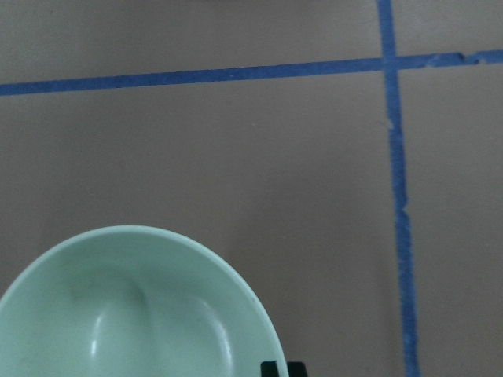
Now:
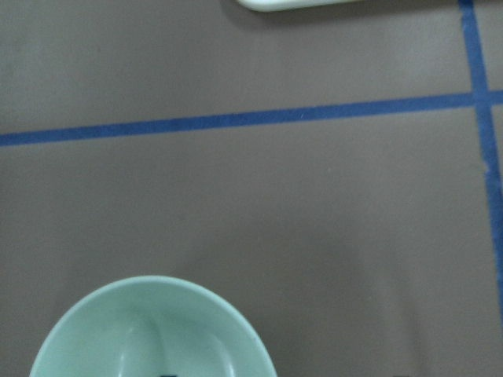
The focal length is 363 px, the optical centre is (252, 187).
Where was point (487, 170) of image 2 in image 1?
[391, 127]
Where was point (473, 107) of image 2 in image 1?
[382, 71]
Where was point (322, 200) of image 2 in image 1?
[245, 151]
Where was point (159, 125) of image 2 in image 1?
[104, 82]
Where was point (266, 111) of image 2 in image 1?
[200, 71]
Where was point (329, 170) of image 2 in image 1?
[253, 124]
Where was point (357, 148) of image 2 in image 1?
[278, 105]
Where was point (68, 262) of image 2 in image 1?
[18, 204]
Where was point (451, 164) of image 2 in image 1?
[359, 121]
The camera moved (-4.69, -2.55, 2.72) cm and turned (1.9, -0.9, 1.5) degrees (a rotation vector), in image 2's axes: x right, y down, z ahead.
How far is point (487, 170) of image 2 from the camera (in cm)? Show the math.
Same point in image 1: (391, 127)
Lens distortion: small
Without the rotation = (391, 127) rotated by (-1.9, 0.9, -1.5) degrees = (395, 135)
Shift in x = 395 - 487 = -92 px
Pixels from centre = 395 - 252 = 143 px
Depth = (focal length * move right - pixels from centre * move ahead) / shift = (363 * (-4.69) - 143 * 2.72) / (-92) = (-1702.47 - 388.96) / (-92) = -2091.43 / (-92) = 22.7 cm
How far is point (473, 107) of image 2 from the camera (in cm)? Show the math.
Same point in image 1: (382, 71)
Lens distortion: small
Without the rotation = (382, 71) rotated by (-1.9, 0.9, -1.5) degrees = (384, 80)
Shift in x = 384 - 473 = -89 px
Pixels from centre = 384 - 252 = 132 px
Depth = (focal length * move right - pixels from centre * move ahead) / shift = (363 * (-4.69) - 132 * 2.72) / (-89) = (-1702.47 - 359.04) / (-89) = -2061.51 / (-89) = 23.2 cm
